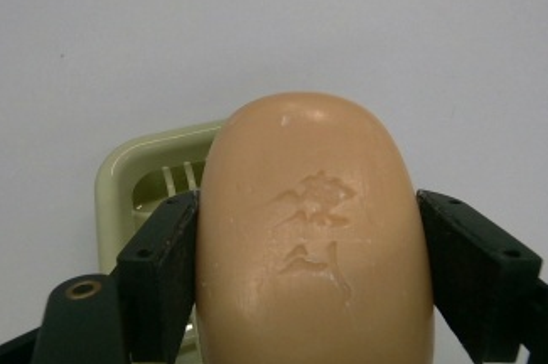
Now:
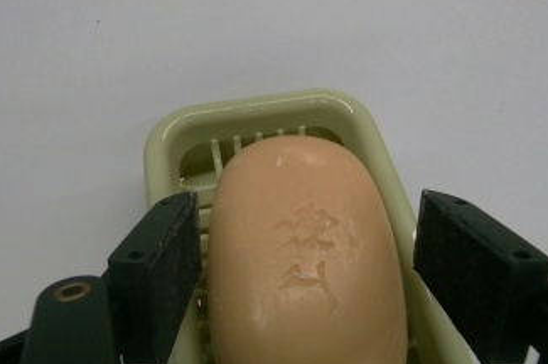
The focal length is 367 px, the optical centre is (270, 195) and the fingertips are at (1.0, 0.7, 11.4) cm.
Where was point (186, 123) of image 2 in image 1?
[134, 154]
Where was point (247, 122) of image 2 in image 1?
[194, 148]
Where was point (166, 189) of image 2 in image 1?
[117, 220]
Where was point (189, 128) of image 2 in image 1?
[138, 158]
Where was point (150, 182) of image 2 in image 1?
[101, 214]
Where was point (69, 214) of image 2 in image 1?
[35, 243]
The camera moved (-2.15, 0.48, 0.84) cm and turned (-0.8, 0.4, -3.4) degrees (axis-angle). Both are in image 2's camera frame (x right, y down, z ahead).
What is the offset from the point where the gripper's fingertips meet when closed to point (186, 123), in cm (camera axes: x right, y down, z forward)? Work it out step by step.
In image 1: (134, 154)
Lens distortion: small
With the camera's turn undone = (134, 154) rotated by (0.8, -0.4, 3.4) degrees = (134, 141)
Disparity in x = 134 - 186 = -52 px
Pixels from centre = 134 - 270 = -136 px
Depth = (focal length × move right - pixels from centre × move ahead) / disparity = (367 × (-2.15) - (-136) × 0.84) / (-52) = (-789.05 - (-114.24)) / (-52) = -674.81 / (-52) = 13.0 cm
Right of the camera = (x - centre x) × depth / focal length = (186 - 270) × 13.0 / 367 = -3.0 cm
Down from the camera = (y - centre y) × depth / focal length = (123 - 195) × 13.0 / 367 = -2.6 cm
From the fingertips = (right, down, depth) - fingertips = (-3.0, -2.6, 13.0) - (1.0, 0.7, 11.4) = (-4.0, -3.3, 1.6) cm
If I closed now, would that point be between the fingertips? no
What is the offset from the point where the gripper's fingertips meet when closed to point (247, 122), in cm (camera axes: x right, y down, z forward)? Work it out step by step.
In image 1: (194, 148)
Lens distortion: small
With the camera's turn undone = (194, 148) rotated by (0.8, -0.4, 3.4) degrees = (194, 138)
Disparity in x = 194 - 247 = -53 px
Pixels from centre = 194 - 270 = -76 px
Depth = (focal length × move right - pixels from centre × move ahead) / disparity = (367 × (-2.15) - (-76) × 0.84) / (-53) = (-789.05 - (-63.84)) / (-53) = -725.21 / (-53) = 13.7 cm
Right of the camera = (x - centre x) × depth / focal length = (247 - 270) × 13.7 / 367 = -0.9 cm
Down from the camera = (y - centre y) × depth / focal length = (122 - 195) × 13.7 / 367 = -2.7 cm
From the fingertips = (right, down, depth) - fingertips = (-0.9, -2.7, 13.7) - (1.0, 0.7, 11.4) = (-1.9, -3.4, 2.3) cm
If I closed now, would that point be between the fingertips? no
